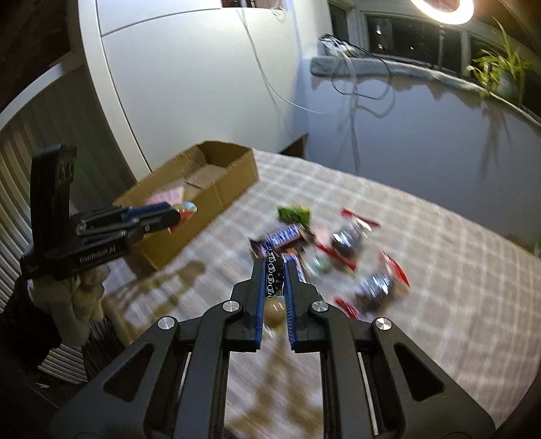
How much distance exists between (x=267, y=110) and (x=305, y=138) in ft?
0.951

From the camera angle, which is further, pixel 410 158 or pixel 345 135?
pixel 345 135

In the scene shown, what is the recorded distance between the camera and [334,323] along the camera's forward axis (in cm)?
6.6

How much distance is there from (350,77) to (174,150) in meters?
0.588

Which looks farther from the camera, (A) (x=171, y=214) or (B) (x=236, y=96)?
(B) (x=236, y=96)

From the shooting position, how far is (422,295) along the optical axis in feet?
0.589

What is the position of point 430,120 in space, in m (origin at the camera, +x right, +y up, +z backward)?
(0.490, 0.288, -0.455)

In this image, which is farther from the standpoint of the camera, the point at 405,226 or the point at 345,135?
the point at 345,135

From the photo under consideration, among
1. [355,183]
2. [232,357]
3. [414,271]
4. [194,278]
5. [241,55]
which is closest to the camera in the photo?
[232,357]

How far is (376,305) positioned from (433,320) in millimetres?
78

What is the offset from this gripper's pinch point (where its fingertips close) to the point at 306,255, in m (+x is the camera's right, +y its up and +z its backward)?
(0.042, -0.017, -0.125)

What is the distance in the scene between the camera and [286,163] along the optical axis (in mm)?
415

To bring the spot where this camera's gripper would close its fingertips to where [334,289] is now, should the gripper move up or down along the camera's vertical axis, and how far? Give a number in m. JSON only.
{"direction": "down", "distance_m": 0.049}

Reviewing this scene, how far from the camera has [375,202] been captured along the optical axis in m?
0.299

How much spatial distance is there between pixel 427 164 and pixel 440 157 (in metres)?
0.060

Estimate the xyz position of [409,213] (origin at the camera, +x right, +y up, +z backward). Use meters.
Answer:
(0.211, -0.001, -0.267)

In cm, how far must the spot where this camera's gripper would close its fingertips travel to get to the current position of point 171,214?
12.1

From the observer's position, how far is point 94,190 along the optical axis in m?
0.391

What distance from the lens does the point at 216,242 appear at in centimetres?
29.3

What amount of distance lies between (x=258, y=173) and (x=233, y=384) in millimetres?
339

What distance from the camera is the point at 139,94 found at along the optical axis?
304 mm

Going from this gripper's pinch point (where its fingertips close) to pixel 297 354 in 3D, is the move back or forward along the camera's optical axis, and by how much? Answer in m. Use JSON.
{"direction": "forward", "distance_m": 0.038}

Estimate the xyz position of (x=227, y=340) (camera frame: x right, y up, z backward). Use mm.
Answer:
(-16, -47, -64)

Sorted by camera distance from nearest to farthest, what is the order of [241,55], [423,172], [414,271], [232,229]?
1. [414,271]
2. [232,229]
3. [241,55]
4. [423,172]

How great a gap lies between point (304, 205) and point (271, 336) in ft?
0.651

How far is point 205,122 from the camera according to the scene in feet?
1.522

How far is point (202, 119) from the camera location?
17.79 inches
